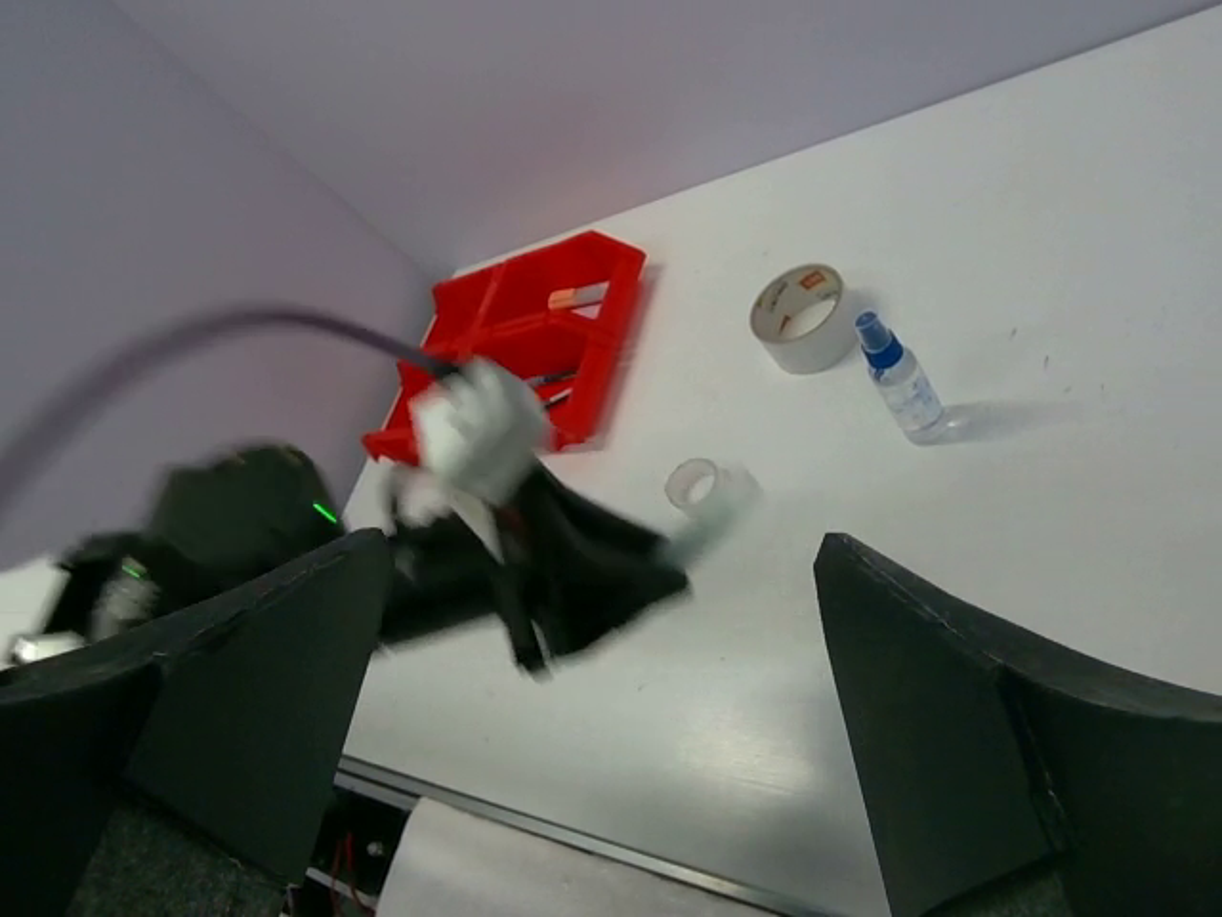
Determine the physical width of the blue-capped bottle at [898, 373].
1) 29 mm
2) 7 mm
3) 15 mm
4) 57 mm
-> 1
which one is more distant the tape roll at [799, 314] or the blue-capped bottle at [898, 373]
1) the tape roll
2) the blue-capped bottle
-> 1
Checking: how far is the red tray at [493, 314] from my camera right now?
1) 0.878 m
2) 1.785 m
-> 1
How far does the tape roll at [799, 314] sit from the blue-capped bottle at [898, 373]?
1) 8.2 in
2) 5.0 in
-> 1
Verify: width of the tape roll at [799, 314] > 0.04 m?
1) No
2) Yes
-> 2
